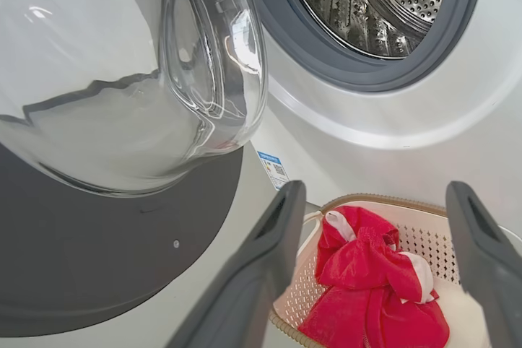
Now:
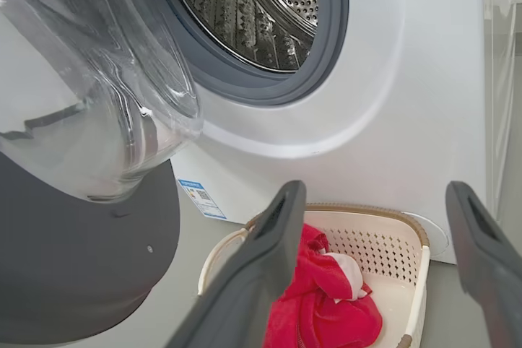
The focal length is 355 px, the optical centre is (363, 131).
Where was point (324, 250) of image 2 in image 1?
[395, 246]
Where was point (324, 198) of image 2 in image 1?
[400, 193]
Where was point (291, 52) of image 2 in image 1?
[381, 36]
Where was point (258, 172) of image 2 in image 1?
[334, 158]
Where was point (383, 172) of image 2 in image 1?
[476, 177]
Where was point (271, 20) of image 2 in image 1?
[365, 1]
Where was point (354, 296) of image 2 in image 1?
[423, 299]
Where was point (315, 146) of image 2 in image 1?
[404, 138]
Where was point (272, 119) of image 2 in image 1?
[363, 106]
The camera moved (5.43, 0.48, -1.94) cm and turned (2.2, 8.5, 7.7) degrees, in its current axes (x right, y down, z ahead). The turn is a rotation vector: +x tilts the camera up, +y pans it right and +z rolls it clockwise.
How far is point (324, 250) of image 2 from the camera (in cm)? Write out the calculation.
In image 1: (395, 246)
Lens distortion: small
Corrected for the turn = (395, 246) rotated by (-2.2, -8.5, -7.7) degrees = (359, 259)
Shift in x = 359 - 324 = 35 px
Pixels from centre = 359 - 363 = -4 px
Depth = (focal length * move right - pixels from centre * move ahead) / shift = (355 * 5.43 - (-4) * (-1.94)) / 35 = (1927.65 - 7.76) / 35 = 1919.89 / 35 = 54.9 cm
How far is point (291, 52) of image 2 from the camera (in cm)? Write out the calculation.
In image 1: (381, 36)
Lens distortion: small
Corrected for the turn = (381, 36) rotated by (-2.2, -8.5, -7.7) degrees = (316, 52)
Shift in x = 316 - 291 = 25 px
Pixels from centre = 316 - 363 = -47 px
Depth = (focal length * move right - pixels from centre * move ahead) / shift = (355 * 5.43 - (-47) * (-1.94)) / 25 = (1927.65 - 91.18) / 25 = 1836.47 / 25 = 73.5 cm
